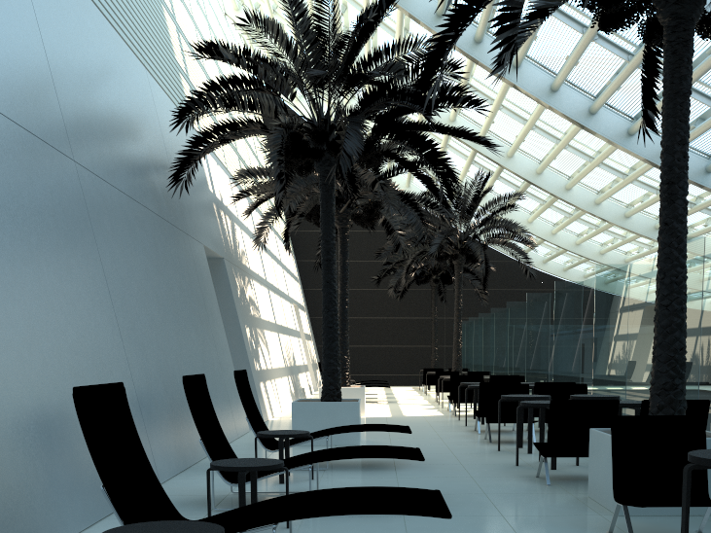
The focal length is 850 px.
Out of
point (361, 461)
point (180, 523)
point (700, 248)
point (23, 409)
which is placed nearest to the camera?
point (180, 523)

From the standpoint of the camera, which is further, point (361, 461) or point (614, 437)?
point (361, 461)

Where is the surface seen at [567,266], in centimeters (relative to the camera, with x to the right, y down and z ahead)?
(897, -1, 3638)

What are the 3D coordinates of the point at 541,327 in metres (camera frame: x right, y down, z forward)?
(3.95, 1.25, 18.06)

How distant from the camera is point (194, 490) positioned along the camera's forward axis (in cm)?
819

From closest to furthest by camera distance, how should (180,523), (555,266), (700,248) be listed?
(180,523), (700,248), (555,266)

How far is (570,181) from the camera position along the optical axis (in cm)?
2468

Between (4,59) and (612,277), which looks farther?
(612,277)

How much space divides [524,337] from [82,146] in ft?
45.1

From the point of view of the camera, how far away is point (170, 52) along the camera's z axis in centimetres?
1728

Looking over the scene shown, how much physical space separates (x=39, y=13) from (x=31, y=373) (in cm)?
438

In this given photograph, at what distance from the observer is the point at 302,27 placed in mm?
12538

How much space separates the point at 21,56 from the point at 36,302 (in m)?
2.58

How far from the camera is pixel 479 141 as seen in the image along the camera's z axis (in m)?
13.2

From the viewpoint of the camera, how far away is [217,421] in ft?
26.1

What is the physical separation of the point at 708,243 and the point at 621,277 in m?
2.95

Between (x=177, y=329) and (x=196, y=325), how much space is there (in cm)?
134

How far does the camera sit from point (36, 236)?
7.23 meters

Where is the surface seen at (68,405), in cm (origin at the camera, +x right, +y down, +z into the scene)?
(-227, 109, 678)

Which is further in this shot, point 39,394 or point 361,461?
point 361,461

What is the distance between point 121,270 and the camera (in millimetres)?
9465

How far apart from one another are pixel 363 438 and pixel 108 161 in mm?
5766

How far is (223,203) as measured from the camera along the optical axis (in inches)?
751
